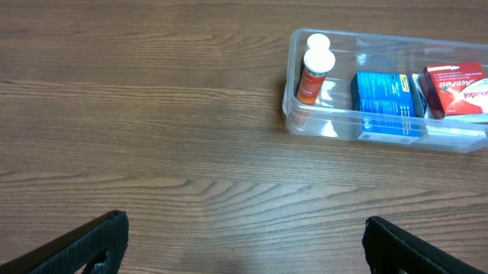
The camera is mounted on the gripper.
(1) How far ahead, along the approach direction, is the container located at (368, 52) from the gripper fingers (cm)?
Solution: Looking down the gripper's axis, the fingertips are behind the container located at (368, 52) by 32.1 centimeters.
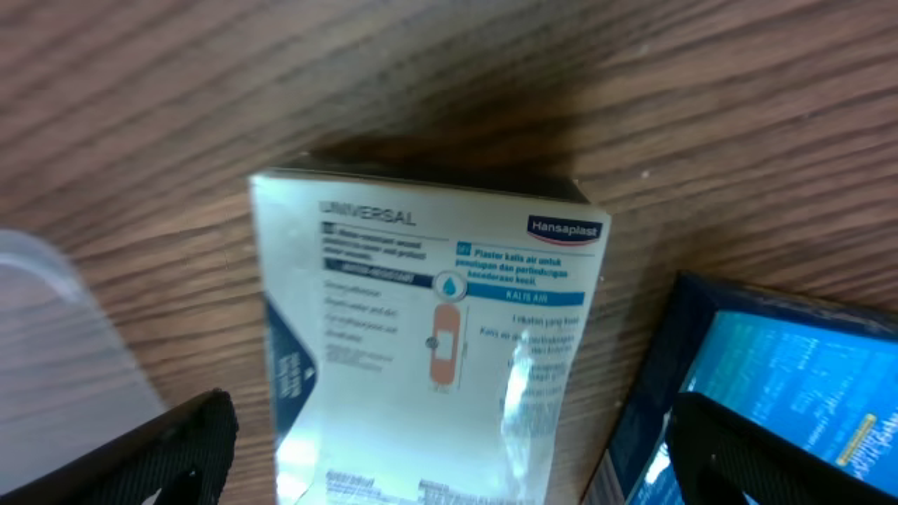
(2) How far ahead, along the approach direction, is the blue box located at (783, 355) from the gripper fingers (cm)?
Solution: Looking down the gripper's axis, the fingertips are behind the blue box located at (783, 355) by 2.9 centimeters.
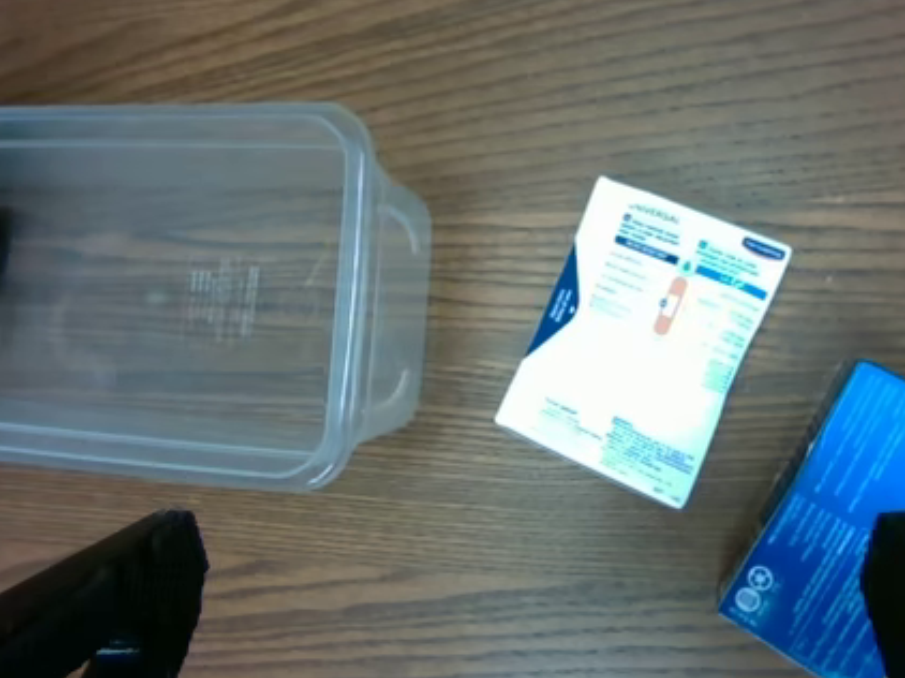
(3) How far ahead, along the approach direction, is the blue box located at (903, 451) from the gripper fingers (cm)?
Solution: Looking down the gripper's axis, the fingertips are behind the blue box located at (903, 451) by 13.6 centimeters.
